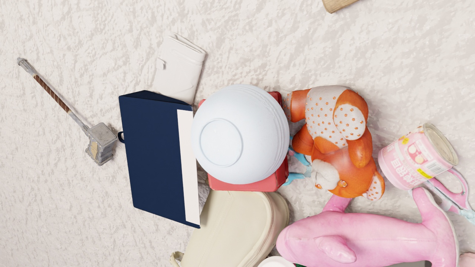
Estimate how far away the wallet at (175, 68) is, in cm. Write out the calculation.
Opposite edges: (185, 38), (170, 97)
True size parallel to the image plane ≈ 10.8 cm
Apparent size = √((185 - 170)² + (97 - 38)²) = 61 px
Focal length ≈ 340 px
Distance from the camera = focal length × true size / apparent size = 340 × 10.8 / 61 = 60.2 cm
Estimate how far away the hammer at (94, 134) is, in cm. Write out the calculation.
Opposite edges: (17, 60), (112, 156)
True size parallel to the image plane ≈ 31.5 cm
Apparent size = √((112 - 17)² + (156 - 60)²) = 135 px
Distance from the camera = focal length × true size / apparent size = 340 × 31.5 / 135 = 79.3 cm
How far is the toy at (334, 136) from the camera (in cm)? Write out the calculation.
Opposite edges: (321, 86), (345, 197)
True size parallel to the image plane ≈ 16.5 cm
Apparent size = √((345 - 321)² + (197 - 86)²) = 114 px
Distance from the camera = focal length × true size / apparent size = 340 × 16.5 / 114 = 49.2 cm
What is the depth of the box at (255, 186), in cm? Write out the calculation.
Opposite edges: (281, 95), (211, 189)
True size parallel to the image plane ≈ 19.3 cm
Apparent size = √((281 - 211)² + (189 - 95)²) = 117 px
Distance from the camera = focal length × true size / apparent size = 340 × 19.3 / 117 = 56.1 cm
